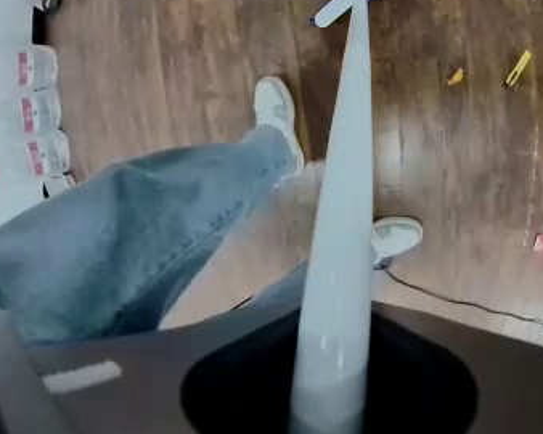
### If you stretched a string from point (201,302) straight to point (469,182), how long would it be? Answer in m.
roughly 1.242 meters

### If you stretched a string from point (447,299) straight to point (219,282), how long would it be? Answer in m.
roughly 0.876 meters

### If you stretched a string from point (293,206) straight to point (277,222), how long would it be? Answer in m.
roughly 0.086 meters

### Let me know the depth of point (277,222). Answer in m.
roughly 0.776 meters

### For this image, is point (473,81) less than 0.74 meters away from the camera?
yep

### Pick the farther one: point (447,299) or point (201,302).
point (201,302)

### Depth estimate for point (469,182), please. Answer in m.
roughly 0.447 meters

